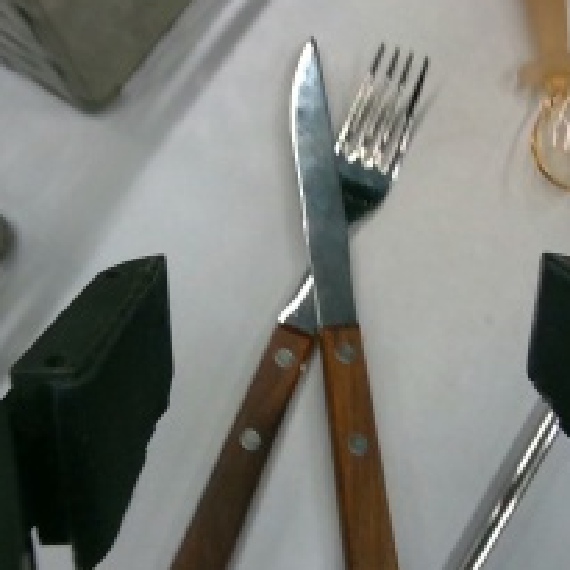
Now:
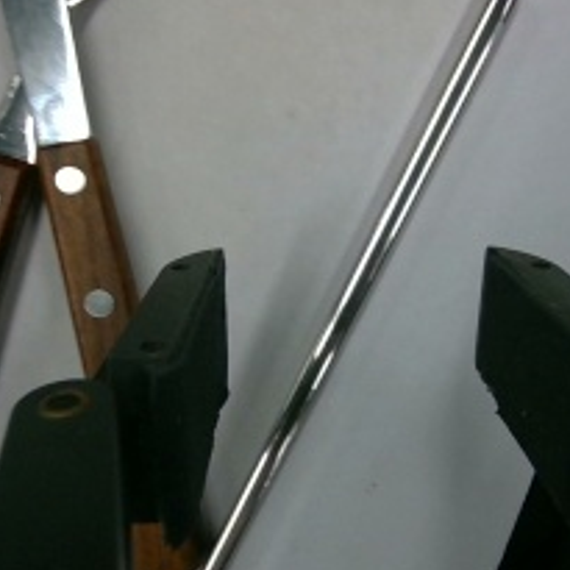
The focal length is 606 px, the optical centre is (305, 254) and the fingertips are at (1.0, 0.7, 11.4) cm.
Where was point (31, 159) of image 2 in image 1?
[318, 333]
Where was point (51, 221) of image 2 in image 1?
[325, 381]
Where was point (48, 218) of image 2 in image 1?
[322, 381]
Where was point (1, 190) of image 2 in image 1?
[295, 353]
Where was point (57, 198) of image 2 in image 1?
[333, 363]
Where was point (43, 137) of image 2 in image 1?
[326, 319]
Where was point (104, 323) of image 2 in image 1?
[359, 461]
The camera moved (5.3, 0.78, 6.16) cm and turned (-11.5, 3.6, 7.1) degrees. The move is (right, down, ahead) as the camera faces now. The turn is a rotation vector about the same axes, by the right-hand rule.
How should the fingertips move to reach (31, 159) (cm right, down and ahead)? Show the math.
In image 1: (318, 333)
Lens distortion: small
Without the rotation = (318, 333) rotated by (11.5, -3.6, -7.1) degrees = (282, 211)
Shift in x = 282 - 31 = 251 px
Pixels from centre = 282 - 305 = -23 px
Depth = (focal length * move right - pixels from centre * move ahead) / shift = (606 * 5.3 - (-23) * 6.16) / 251 = (3211.8 - (-141.68)) / 251 = 3353.48 / 251 = 13.4 cm
Right of the camera = (x - centre x) * depth / focal length = (31 - 305) * 13.4 / 606 = -6.1 cm
Down from the camera = (y - centre y) * depth / focal length = (159 - 254) * 13.4 / 606 = -2.1 cm
From the fingertips = (right, down, depth) - fingertips = (-6.1, -2.1, 13.4) - (1.0, 0.7, 11.4) = (-7.1, -2.8, 2.0) cm
Would the fingertips close on that exact spot? no
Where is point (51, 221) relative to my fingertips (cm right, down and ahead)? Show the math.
In image 1: (325, 381)
Lens distortion: small
Without the rotation = (325, 381) rotated by (11.5, -3.6, -7.1) degrees = (295, 257)
Shift in x = 295 - 51 = 244 px
Pixels from centre = 295 - 305 = -10 px
Depth = (focal length * move right - pixels from centre * move ahead) / shift = (606 * 5.3 - (-10) * 6.16) / 244 = (3211.8 - (-61.6)) / 244 = 3273.4 / 244 = 13.4 cm
Right of the camera = (x - centre x) * depth / focal length = (51 - 305) * 13.4 / 606 = -5.6 cm
Down from the camera = (y - centre y) * depth / focal length = (221 - 254) * 13.4 / 606 = -0.7 cm
From the fingertips = (right, down, depth) - fingertips = (-5.6, -0.7, 13.4) - (1.0, 0.7, 11.4) = (-6.6, -1.4, 2.0) cm
Would the fingertips close on that exact spot? no
